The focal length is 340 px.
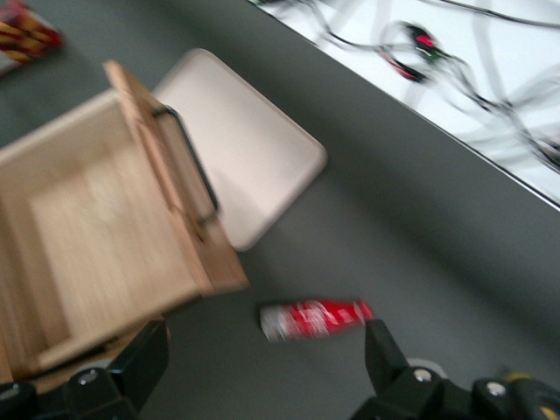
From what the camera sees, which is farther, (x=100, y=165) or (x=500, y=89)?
(x=500, y=89)

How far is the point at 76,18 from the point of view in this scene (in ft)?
2.634

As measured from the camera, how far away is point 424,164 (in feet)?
2.075

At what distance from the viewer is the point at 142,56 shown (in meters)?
0.760

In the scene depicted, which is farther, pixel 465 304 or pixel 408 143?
pixel 408 143

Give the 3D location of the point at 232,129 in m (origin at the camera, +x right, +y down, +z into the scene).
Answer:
(-0.107, -0.170, 0.702)

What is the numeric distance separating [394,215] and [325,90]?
0.285m

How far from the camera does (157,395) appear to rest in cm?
66.0

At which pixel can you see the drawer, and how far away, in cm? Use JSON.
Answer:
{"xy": [97, 237], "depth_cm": 42.6}

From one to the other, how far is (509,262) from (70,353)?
2.204 feet

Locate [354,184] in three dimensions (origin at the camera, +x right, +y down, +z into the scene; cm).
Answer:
(13.6, -5.1, 64.9)

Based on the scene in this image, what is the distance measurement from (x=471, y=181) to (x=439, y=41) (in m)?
0.284

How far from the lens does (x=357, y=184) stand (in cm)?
64.9

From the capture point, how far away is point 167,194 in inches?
13.00

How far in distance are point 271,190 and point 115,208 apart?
31.3 cm

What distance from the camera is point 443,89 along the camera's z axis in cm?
64.4

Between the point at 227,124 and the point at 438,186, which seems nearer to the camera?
the point at 438,186

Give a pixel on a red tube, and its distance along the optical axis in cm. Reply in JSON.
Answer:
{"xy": [315, 318], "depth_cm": 58.6}

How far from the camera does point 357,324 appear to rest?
61.6 cm
